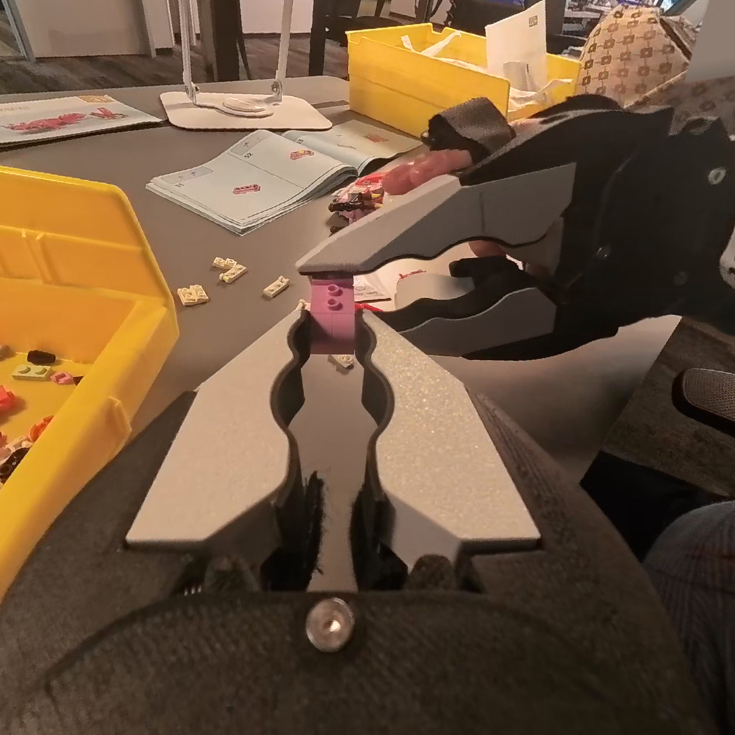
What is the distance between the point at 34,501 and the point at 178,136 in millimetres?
490

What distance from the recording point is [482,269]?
18.9 cm

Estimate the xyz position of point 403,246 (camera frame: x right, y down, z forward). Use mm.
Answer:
(12, -44, 141)

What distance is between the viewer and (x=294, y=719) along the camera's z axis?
4.3cm

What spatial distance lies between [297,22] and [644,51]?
4.895 meters

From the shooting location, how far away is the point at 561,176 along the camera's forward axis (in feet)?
0.458

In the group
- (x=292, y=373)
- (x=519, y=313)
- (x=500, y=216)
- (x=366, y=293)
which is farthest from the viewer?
(x=366, y=293)

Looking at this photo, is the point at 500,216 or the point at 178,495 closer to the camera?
the point at 178,495

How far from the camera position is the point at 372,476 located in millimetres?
79

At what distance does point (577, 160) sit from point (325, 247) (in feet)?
0.295

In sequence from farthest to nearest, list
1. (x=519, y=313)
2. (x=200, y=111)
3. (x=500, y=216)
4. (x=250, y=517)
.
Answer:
(x=200, y=111)
(x=519, y=313)
(x=500, y=216)
(x=250, y=517)

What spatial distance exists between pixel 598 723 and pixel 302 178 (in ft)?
1.463

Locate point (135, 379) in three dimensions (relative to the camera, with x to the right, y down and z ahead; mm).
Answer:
(-102, 5, 165)

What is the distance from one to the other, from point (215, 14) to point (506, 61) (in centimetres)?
272.6

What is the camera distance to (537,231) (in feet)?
0.491

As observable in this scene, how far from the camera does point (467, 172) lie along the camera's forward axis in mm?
132

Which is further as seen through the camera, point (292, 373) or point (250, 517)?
point (292, 373)

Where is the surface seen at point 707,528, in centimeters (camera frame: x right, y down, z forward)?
(20.4, 9.7, 26.2)

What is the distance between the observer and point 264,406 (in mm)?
89

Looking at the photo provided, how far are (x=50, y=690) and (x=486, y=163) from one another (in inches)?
6.10

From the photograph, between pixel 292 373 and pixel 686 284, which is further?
pixel 686 284

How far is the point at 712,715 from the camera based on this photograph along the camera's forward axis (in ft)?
0.620

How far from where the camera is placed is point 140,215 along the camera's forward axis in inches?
12.88
